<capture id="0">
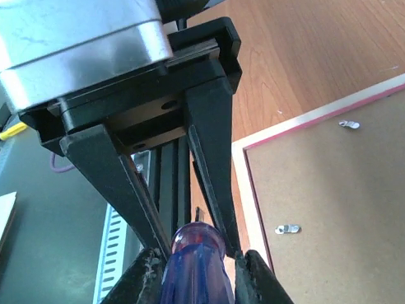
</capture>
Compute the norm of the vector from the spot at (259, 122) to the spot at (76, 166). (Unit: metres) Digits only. 0.326
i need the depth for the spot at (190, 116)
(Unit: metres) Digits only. 0.140
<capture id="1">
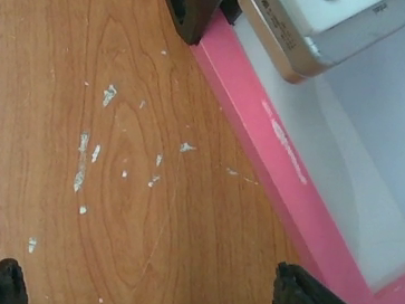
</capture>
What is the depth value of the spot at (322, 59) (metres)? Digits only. 0.143
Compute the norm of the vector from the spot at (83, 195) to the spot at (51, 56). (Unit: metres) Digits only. 0.081
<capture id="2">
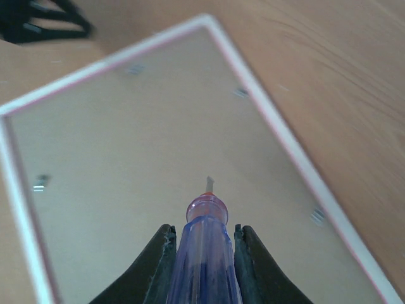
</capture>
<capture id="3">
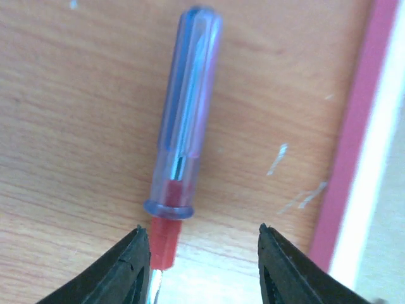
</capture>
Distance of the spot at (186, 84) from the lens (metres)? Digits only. 0.111
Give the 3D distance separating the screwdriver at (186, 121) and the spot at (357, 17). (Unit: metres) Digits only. 0.119
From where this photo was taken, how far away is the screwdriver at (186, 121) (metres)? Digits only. 0.112
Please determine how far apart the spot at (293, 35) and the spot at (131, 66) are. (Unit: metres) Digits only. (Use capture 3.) 0.089
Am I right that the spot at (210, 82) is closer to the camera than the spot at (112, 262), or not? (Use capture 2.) Nope
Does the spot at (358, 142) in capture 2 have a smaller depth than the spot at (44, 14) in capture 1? Nope
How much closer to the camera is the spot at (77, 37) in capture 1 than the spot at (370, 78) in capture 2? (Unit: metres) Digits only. 0.087
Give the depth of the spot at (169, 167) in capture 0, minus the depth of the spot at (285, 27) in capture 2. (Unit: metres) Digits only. 0.096
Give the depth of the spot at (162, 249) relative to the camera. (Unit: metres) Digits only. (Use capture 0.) 0.139
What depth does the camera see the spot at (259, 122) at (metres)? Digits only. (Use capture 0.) 0.427
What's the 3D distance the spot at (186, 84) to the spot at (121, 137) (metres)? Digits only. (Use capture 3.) 0.042
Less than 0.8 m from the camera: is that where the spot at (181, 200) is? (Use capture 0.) Yep
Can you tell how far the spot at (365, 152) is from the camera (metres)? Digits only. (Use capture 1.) 0.282
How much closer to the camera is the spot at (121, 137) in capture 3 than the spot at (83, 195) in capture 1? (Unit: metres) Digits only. 0.111
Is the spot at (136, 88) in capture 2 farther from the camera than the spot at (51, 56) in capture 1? Yep
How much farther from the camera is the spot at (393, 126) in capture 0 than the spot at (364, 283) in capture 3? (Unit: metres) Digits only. 0.192
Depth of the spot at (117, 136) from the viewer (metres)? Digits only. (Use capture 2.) 0.323
